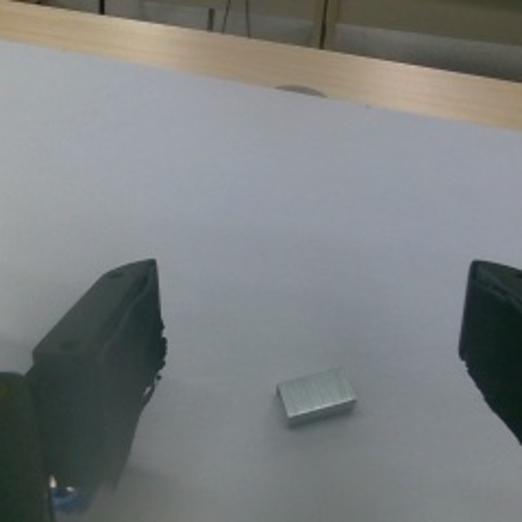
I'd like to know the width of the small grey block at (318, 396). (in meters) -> 0.014 m
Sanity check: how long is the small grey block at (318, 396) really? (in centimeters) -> 2.3 cm
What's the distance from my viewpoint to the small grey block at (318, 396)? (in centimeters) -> 15.6 cm
